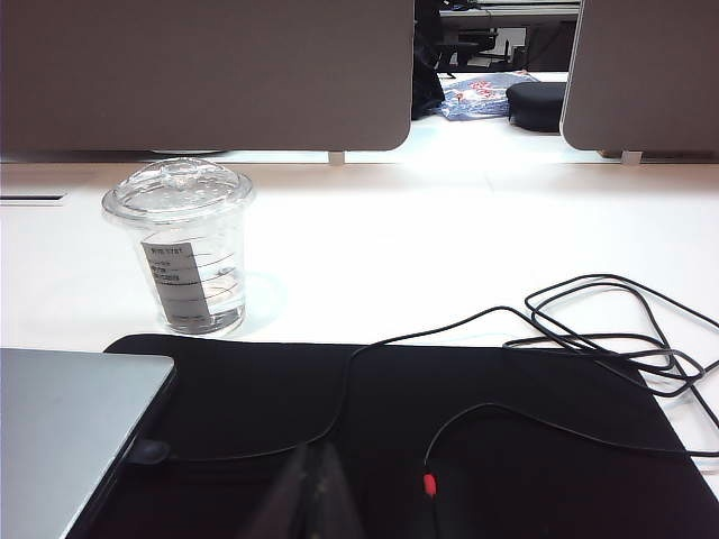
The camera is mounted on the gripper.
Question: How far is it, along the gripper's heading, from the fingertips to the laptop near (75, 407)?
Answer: 13.4 centimetres more.

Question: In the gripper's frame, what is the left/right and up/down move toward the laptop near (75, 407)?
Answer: It's 15.3 centimetres left and 13.0 centimetres down.

